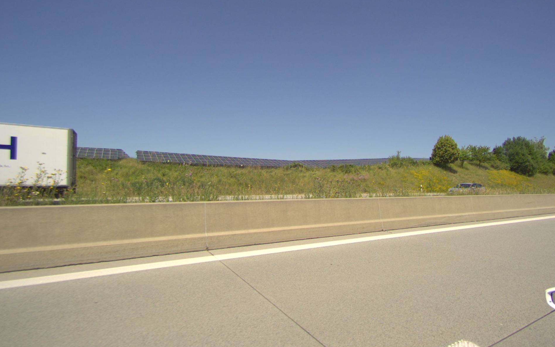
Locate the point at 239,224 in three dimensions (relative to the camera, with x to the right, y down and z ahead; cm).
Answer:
(-81, 105, 616)

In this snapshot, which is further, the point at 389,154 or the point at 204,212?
the point at 389,154

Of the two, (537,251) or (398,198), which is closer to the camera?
(537,251)

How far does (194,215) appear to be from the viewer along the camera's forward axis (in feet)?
18.7

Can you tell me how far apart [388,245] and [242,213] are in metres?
3.22

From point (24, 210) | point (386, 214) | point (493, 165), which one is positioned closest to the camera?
point (24, 210)

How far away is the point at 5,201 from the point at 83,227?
1762mm

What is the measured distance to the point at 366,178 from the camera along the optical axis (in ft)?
140

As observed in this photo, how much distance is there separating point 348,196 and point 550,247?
4.60 meters

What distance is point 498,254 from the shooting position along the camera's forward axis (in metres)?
5.69

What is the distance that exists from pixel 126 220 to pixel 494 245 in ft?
25.4

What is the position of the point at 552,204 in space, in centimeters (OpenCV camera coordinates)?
(1401, 154, 1466)

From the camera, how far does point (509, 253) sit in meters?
5.80

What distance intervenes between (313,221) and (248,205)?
5.79ft

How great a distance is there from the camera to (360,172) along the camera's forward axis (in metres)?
45.0

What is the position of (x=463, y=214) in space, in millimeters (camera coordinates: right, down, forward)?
(6721, 1439, 10438)

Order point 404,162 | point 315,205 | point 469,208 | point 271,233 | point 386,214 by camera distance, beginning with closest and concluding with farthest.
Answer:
point 271,233 < point 315,205 < point 386,214 < point 469,208 < point 404,162

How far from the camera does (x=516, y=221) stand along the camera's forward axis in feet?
33.2

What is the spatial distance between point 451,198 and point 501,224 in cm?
160

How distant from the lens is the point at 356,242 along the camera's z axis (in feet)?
21.5

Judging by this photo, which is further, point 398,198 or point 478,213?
point 478,213

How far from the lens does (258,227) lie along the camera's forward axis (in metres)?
6.32

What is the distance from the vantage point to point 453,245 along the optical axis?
20.9 ft
